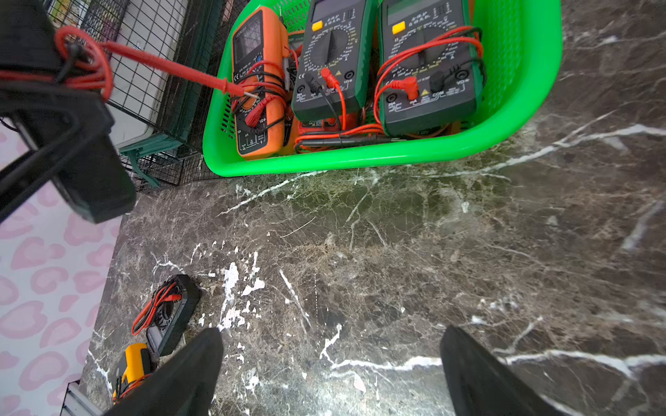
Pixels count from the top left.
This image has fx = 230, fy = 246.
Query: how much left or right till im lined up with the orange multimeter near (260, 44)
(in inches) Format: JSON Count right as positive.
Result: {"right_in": -3.6}
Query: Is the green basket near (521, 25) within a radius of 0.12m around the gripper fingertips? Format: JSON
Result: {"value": false}
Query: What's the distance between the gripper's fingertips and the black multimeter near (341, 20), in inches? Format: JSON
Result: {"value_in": 11.5}
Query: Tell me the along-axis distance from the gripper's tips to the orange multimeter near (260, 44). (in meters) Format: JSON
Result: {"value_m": 0.284}
